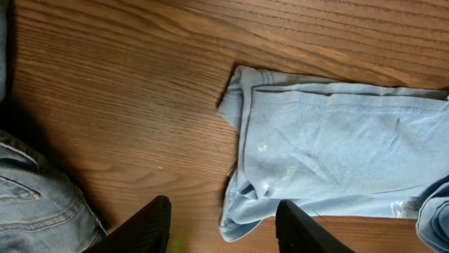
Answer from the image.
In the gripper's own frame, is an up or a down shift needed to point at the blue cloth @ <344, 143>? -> Down.
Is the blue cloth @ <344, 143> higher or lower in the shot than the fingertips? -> Higher.
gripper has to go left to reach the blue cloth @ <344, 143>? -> no
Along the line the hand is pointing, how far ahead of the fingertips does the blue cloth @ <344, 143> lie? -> Approximately 0.122 m.
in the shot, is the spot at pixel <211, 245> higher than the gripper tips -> No.
